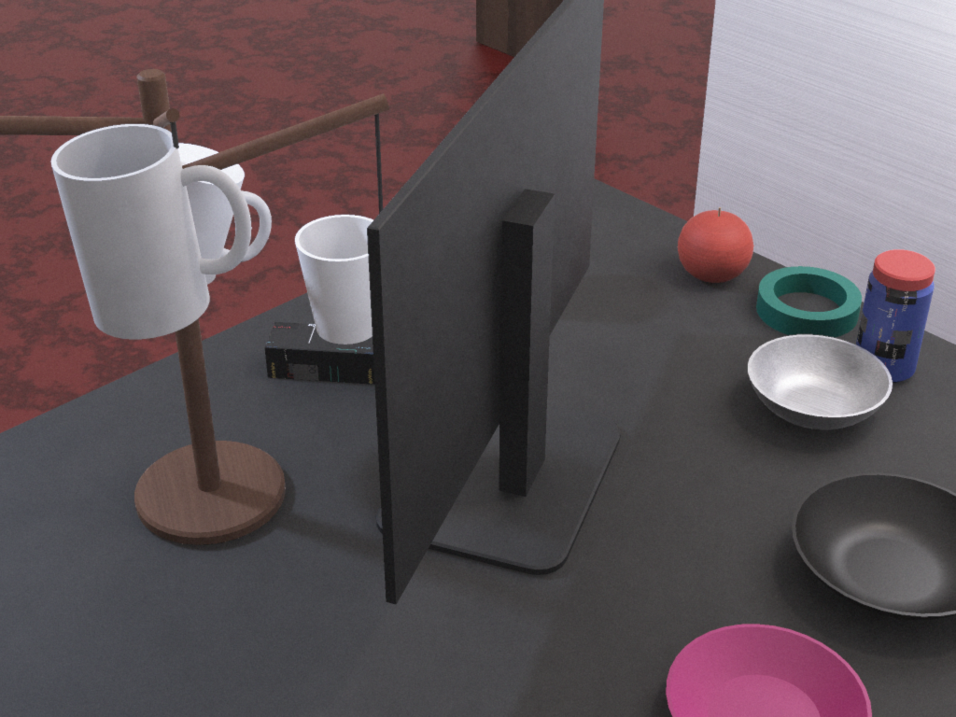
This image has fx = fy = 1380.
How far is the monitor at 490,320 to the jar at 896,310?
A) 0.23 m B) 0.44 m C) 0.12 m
B
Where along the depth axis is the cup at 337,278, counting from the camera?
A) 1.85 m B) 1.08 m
B
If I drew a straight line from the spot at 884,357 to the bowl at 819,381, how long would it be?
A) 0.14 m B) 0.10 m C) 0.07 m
C
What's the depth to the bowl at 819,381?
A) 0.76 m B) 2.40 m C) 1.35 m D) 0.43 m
C
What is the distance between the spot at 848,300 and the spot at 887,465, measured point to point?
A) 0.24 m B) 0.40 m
A
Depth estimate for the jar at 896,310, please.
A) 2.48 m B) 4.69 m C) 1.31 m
C
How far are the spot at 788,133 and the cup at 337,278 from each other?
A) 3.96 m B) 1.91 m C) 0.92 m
C
